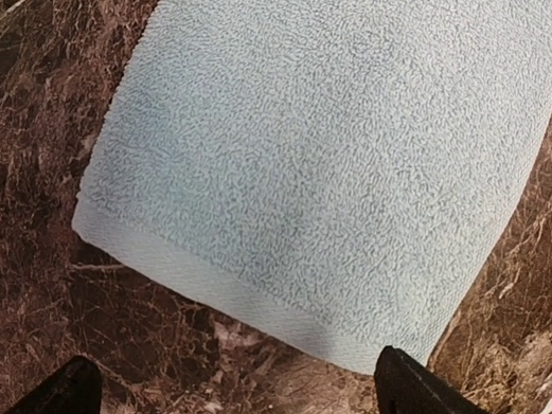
| Up/down (gripper camera) from the gripper axis to the light blue towel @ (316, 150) | up |
| lateral gap from the fingertips to the light blue towel (millimetres) | right 28 |
| end effector to the light blue towel axial (millimetres) | 58 |
